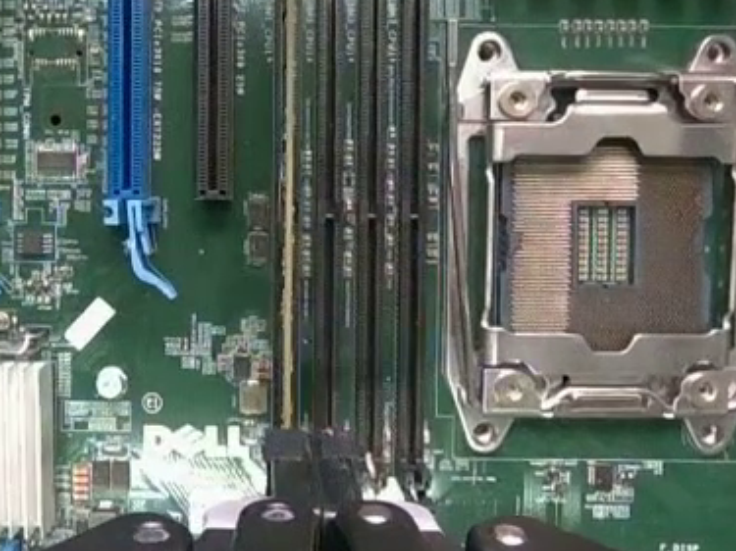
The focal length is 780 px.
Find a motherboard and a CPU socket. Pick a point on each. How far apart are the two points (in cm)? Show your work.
Motherboard: at (181, 95), depth ≈ 19.2 cm
CPU socket: at (603, 191), depth ≈ 18.8 cm
Gap across the image ≈ 10.6 cm
Depth gap = 19.2 - 18.8 = 0.4 cm
Distance = √(gap across the image² + depth gap²) = √(10.6² + 0.4²) = 10.6 cm
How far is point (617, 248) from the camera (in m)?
0.189
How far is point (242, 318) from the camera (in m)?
0.193
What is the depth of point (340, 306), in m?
0.190
